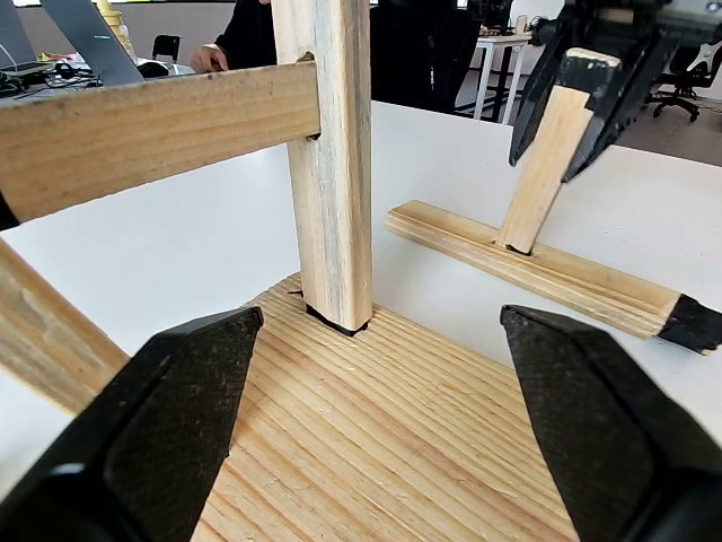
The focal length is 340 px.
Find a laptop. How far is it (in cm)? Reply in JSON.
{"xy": [79, 19], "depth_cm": 61.0}
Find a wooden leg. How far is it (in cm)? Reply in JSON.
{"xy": [327, 28], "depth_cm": 12.1}
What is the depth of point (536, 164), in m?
0.212
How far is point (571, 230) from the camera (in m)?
0.318
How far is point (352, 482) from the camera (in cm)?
12.6
